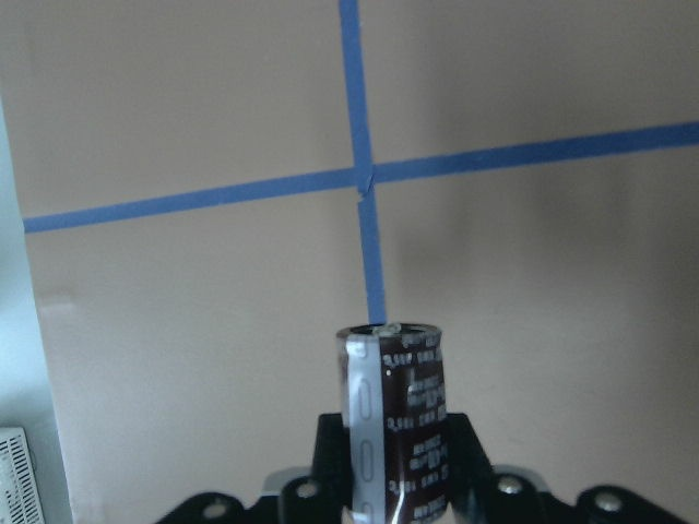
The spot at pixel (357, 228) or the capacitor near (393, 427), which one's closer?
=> It looks like the capacitor near (393, 427) is nearer.
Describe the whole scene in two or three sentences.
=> A black gripper at the bottom of the view holds a dark cylinder with a pale stripe and light printed markings, which looks like an electrolytic capacitor. Behind it is a plain greyish-beige surface marked with two crossing strips of blue tape. Along the left edge there is a pale strip and part of a white label with black bars.
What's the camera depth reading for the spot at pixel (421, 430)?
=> 0.132 metres.
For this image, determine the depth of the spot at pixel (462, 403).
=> Close to 0.255 metres.
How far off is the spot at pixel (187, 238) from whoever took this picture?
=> The spot at pixel (187, 238) sits about 0.292 metres away.
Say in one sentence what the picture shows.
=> A black gripper holds a dark, striped cylinder that looks like a capacitor over a greyish surface marked with a cross of blue tape.
